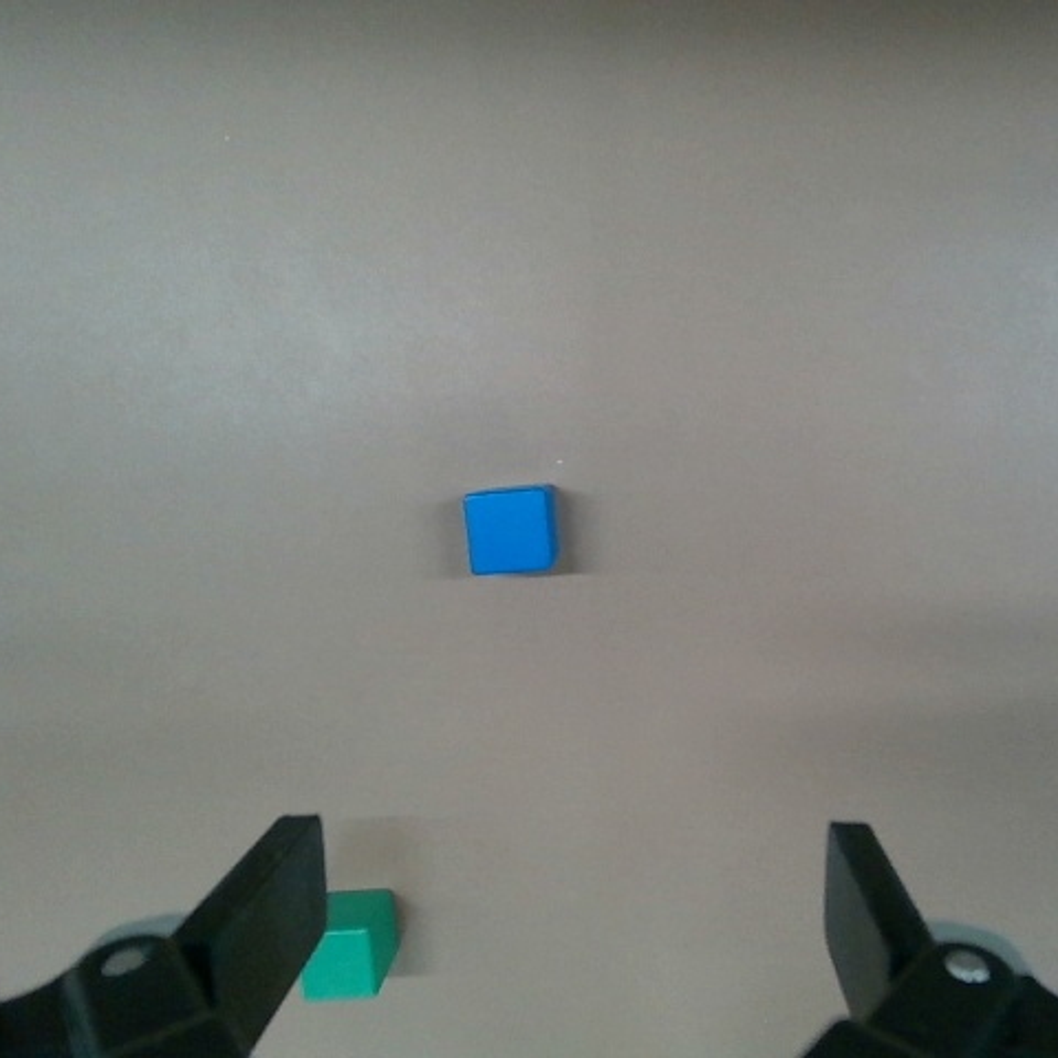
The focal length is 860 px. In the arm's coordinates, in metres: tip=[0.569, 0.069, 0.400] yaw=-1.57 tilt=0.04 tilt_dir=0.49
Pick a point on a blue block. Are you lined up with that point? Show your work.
Blue block: at (514, 538)
Spot straight below the gripper: (629, 572)
Gap right in the image ~ -0.068 m
Gap up in the image ~ 0.027 m
Image right, in the arm's axes = (cos(yaw), sin(yaw)) = (cos(-1.57), sin(-1.57)) = (0.001, -1.000)
Image up, in the arm's axes = (-sin(yaw), cos(yaw)) = (1.000, 0.001)
Move = gap right * image right + gap up * image up = -0.068 * (0.001, -1.000) + 0.027 * (1.000, 0.001) = (0.027, 0.068) m
Target = tip + move = (0.569, 0.069) + (0.027, 0.068) = (0.596, 0.137) m
Length of the move = sqrt(0.027**2 + 0.068**2) = 0.073 m
Lined up (within 0.02 m)? 0.073 >= 0.02, so no
